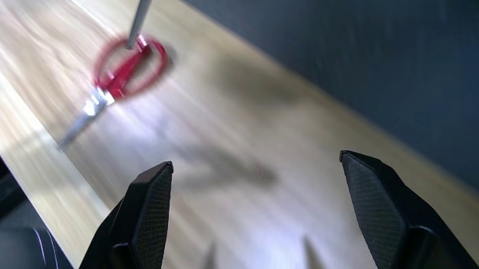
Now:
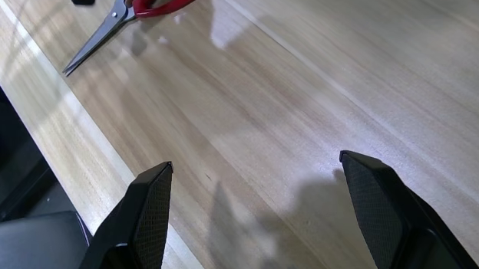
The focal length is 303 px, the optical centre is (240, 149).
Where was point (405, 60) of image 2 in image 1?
[280, 113]
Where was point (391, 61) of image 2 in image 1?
[272, 113]
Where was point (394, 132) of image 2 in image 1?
[274, 153]
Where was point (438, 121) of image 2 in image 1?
[297, 146]
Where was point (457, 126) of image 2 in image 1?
[306, 149]
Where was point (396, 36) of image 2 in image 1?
[275, 99]
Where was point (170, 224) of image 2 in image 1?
hidden
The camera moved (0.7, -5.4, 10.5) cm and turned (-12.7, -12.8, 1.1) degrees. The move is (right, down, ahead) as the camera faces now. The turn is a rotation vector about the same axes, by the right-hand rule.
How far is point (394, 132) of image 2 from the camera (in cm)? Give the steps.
In image 1: (274, 153)
Lens distortion: small
Corrected for the turn = (274, 153) rotated by (12.7, 12.8, -1.1) degrees = (347, 82)
Parallax in y = 82 - 132 = -50 px
Pixels from centre = 82 - 149 = -67 px
Depth = (focal length * move down - pixels from centre * move ahead) / parallax = (303 * (-5.4) - (-67) * 10.5) / (-50) = (-1636.2 - (-703.5)) / (-50) = -932.7 / (-50) = 18.7 cm
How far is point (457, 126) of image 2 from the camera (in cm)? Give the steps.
In image 1: (306, 149)
Lens distortion: small
Corrected for the turn = (306, 149) rotated by (12.7, 12.8, -1.1) degrees = (384, 76)
Parallax in x = 384 - 457 = -73 px
Pixels from centre = 384 - 240 = 144 px
Depth = (focal length * move right - pixels from centre * move ahead) / parallax = (303 * 0.7 - 144 * 10.5) / (-73) = (212.1 - 1512) / (-73) = -1299.9 / (-73) = 17.8 cm
